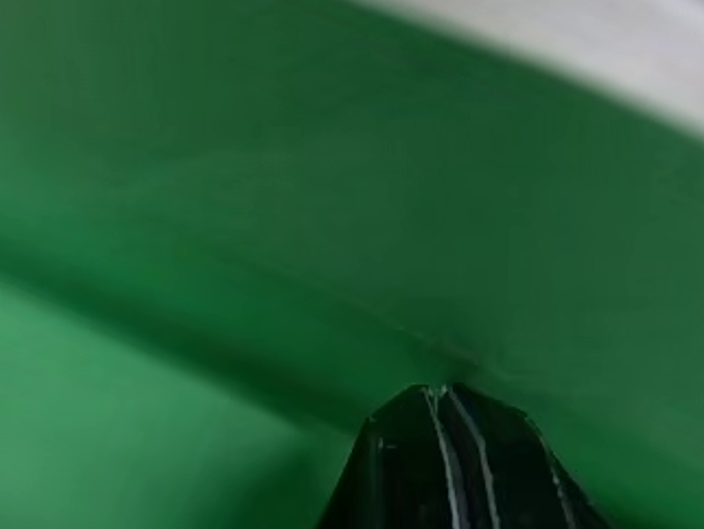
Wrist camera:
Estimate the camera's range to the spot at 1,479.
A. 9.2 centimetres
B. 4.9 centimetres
A
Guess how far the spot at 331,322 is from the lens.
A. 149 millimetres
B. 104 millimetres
B
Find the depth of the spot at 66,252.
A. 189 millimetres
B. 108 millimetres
B
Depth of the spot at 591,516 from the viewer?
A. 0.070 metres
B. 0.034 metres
A
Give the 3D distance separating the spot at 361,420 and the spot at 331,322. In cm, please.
1.2 centimetres
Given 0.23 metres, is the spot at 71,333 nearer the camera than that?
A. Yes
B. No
A
